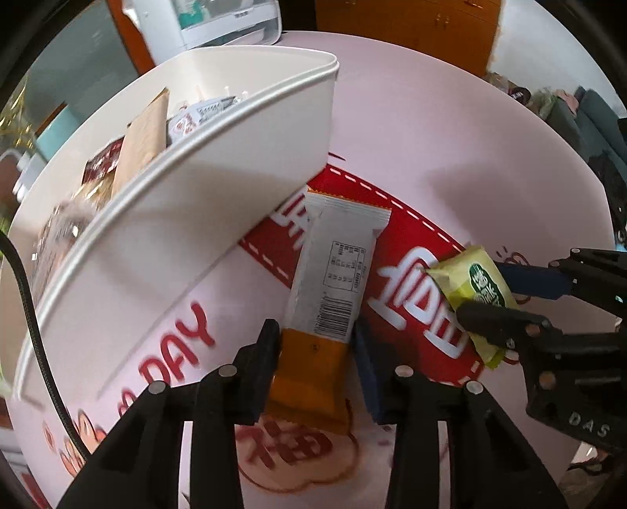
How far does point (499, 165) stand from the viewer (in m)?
0.165

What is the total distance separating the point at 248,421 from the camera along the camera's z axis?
64 mm

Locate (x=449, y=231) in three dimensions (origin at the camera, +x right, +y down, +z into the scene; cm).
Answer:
(9.1, -2.3, 14.1)

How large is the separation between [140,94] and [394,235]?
282mm

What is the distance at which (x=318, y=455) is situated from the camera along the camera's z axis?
0.097m

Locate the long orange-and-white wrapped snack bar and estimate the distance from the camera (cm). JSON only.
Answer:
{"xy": [333, 282], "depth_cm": 11.7}

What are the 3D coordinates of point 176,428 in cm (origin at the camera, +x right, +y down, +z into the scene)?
(-4.5, 5.4, 5.7)

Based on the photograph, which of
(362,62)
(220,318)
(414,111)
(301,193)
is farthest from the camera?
(362,62)

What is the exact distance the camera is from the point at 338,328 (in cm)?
11.2

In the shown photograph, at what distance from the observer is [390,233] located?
14.3cm

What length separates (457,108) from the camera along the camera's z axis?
0.204m

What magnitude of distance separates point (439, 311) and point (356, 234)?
0.213 ft

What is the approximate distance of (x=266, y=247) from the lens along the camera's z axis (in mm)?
143

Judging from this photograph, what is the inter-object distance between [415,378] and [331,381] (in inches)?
1.74

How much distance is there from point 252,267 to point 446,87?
349 mm

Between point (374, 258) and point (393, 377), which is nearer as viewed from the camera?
point (393, 377)

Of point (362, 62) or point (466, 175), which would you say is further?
point (362, 62)

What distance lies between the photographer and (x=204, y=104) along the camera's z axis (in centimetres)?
12.6

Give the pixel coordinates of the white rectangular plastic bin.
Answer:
(235, 164)
